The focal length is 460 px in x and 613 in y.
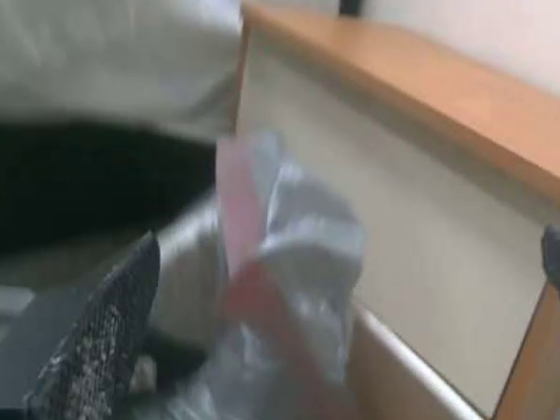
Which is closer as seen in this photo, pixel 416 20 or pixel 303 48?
pixel 303 48

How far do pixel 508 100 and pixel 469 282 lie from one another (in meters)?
0.188

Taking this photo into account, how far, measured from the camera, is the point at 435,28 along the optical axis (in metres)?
0.700

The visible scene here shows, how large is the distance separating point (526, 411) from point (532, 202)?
0.139m

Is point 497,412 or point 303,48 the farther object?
point 303,48

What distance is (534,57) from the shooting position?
0.607 metres

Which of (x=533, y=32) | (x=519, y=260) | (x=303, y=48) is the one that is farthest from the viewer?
(x=533, y=32)

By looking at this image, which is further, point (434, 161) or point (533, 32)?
point (533, 32)

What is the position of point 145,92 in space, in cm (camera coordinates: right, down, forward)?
(-15.5, -10.2, 55.2)

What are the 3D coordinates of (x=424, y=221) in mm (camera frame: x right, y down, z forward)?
(125, 8, 392)

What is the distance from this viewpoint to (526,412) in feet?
1.216

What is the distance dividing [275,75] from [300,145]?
68 millimetres

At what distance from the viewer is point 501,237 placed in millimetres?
343

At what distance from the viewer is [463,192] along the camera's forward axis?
1.193 feet

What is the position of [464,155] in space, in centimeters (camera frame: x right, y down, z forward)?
(14.7, -3.3, 35.9)

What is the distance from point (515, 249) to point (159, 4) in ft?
1.344

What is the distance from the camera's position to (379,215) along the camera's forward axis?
42.7 cm

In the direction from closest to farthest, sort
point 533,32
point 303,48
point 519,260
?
point 519,260 < point 303,48 < point 533,32

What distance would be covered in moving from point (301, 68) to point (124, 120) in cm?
21.2

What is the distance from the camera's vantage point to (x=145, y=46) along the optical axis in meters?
0.531

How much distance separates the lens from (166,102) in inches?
22.65

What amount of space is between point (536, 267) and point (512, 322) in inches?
1.53

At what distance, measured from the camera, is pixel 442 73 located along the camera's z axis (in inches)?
19.95
